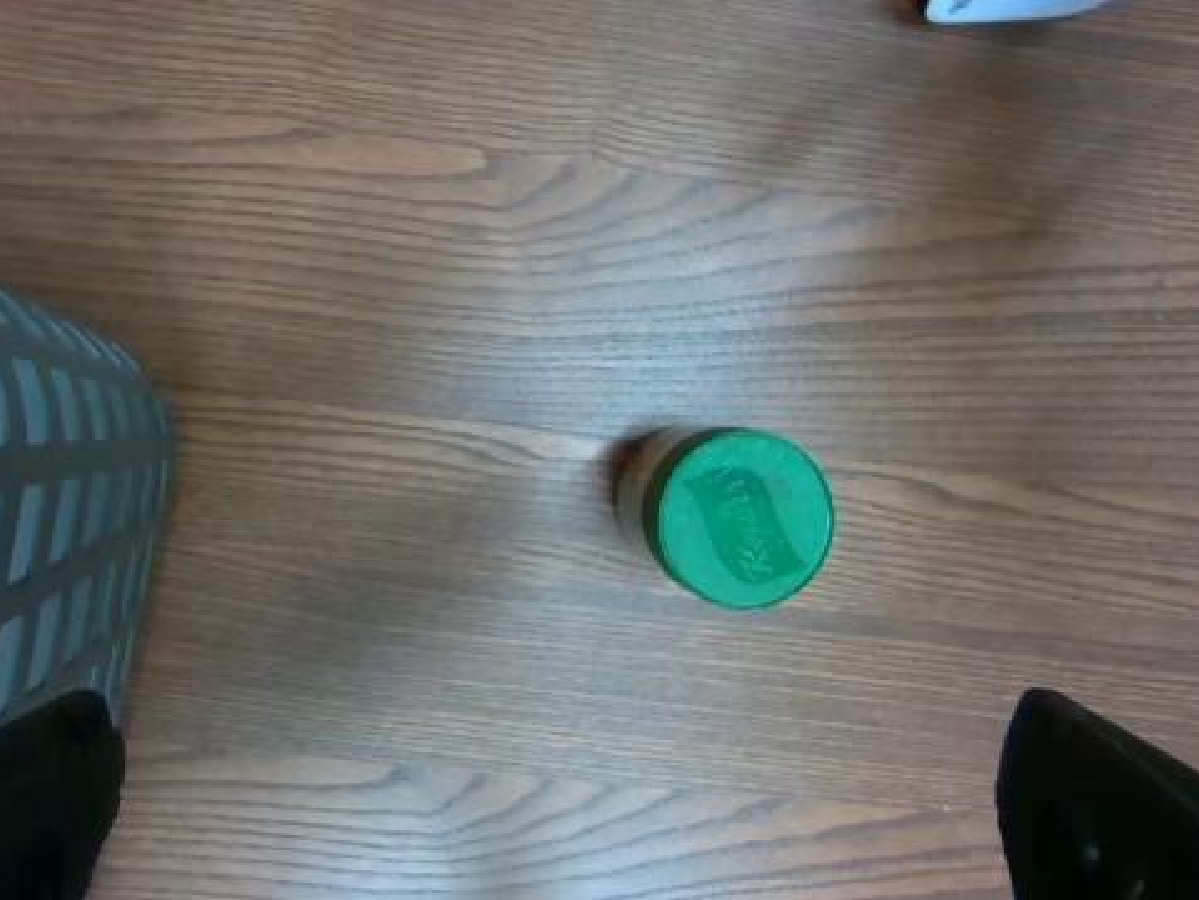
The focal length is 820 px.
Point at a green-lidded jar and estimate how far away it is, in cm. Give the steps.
Position in the image: (725, 501)
Edge pixels: (725, 428), (725, 606)
Span in pixels = 606 - 428 = 178 px
Real span ≈ 6.4 cm
Depth = focal length * real span / span in pixels = 820 * 6.4 / 178 = 29.5 cm
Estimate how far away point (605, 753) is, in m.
0.380
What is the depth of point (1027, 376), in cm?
38.3
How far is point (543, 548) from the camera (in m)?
0.374
